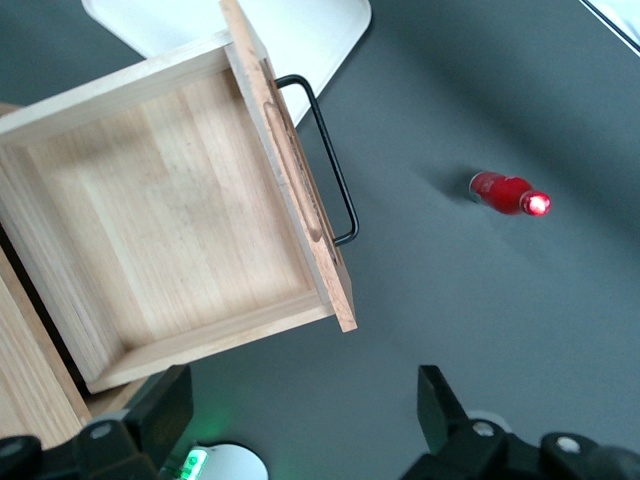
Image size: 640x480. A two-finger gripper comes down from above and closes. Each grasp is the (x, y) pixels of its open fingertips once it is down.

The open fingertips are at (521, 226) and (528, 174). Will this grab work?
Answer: Yes

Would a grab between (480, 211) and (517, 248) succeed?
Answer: No

